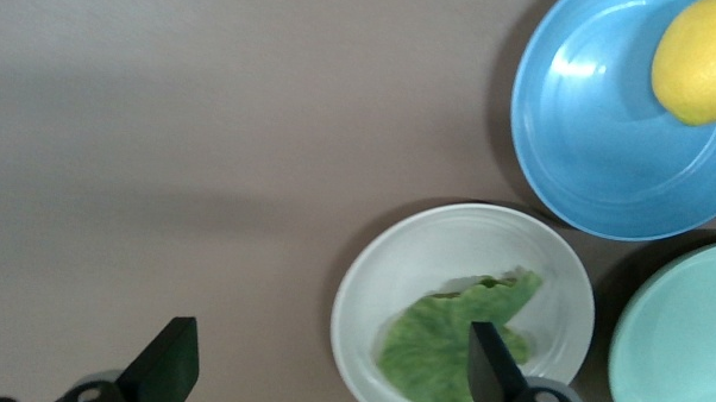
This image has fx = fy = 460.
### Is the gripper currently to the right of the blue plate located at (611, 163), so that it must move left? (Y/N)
N

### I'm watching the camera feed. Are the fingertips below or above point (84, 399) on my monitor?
above

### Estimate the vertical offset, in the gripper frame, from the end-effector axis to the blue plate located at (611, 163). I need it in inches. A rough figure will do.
2 in up

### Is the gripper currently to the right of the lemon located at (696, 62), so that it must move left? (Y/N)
N

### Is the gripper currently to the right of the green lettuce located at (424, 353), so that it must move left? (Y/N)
N

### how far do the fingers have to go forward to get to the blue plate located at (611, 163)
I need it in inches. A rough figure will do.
7 in

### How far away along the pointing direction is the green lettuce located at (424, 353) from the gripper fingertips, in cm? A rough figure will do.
19 cm

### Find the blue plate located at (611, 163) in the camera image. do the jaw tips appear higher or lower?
lower

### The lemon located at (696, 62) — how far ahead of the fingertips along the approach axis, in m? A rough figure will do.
0.12 m

